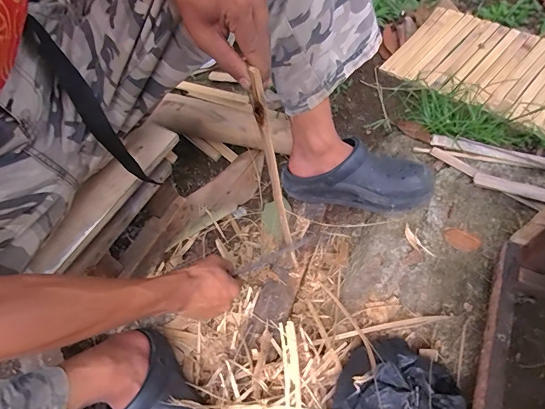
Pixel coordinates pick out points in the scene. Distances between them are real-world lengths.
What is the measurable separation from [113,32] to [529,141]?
78.6 cm

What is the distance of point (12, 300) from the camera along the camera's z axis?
31.6 cm

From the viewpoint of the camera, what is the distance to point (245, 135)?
31.23 inches

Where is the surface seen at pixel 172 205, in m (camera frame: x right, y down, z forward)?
(-0.200, 0.001, 0.723)

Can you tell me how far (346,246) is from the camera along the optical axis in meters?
0.70

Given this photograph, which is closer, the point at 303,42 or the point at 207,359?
the point at 303,42

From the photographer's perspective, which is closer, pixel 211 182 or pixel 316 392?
pixel 316 392

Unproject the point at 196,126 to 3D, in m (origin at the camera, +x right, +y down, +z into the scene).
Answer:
(-0.174, -0.179, 0.831)

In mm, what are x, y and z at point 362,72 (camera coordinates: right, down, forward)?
(232, -342, 935)

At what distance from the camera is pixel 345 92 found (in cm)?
92.2

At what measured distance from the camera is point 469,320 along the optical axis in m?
0.58

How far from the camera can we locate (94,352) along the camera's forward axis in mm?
516

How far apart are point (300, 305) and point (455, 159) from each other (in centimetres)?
41.9

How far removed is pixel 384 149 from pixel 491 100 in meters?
0.25

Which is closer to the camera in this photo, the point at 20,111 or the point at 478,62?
the point at 20,111

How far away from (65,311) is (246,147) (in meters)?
0.56

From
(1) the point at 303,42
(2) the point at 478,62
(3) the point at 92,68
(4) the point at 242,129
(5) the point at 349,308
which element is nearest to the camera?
(3) the point at 92,68

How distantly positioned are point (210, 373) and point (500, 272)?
483mm

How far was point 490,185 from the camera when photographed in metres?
0.67

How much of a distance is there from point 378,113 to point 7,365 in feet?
3.07

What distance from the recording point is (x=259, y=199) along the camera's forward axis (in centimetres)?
77.5

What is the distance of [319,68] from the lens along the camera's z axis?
531 millimetres

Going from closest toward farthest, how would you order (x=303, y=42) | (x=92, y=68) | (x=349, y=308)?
1. (x=92, y=68)
2. (x=303, y=42)
3. (x=349, y=308)
